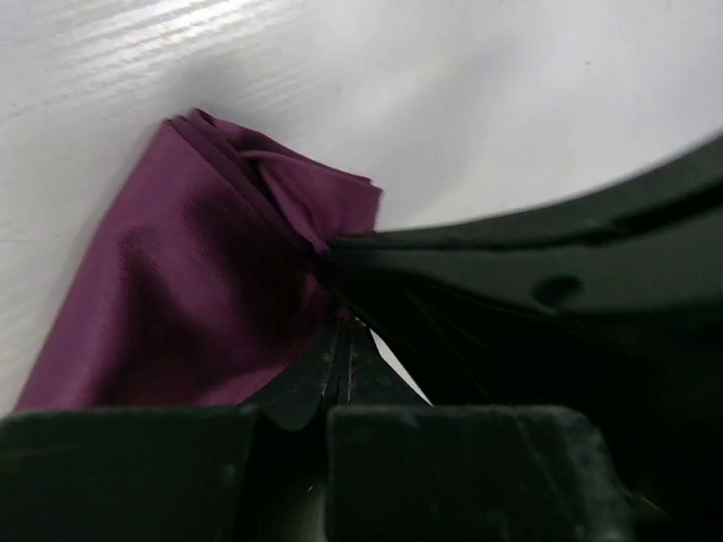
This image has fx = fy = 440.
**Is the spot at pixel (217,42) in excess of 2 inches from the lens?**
Yes

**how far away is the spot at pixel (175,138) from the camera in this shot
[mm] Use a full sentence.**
The estimated depth of the spot at pixel (175,138) from the camera is 122 millimeters.

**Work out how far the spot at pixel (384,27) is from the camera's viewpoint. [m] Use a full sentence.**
The spot at pixel (384,27) has a depth from the camera of 0.16 meters.

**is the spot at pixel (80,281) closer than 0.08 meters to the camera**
No

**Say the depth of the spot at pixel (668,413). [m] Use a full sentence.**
The depth of the spot at pixel (668,413) is 0.07 meters.

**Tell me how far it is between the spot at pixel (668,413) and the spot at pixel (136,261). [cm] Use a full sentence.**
distance from the spot at pixel (668,413) to the spot at pixel (136,261) is roughly 13 centimeters

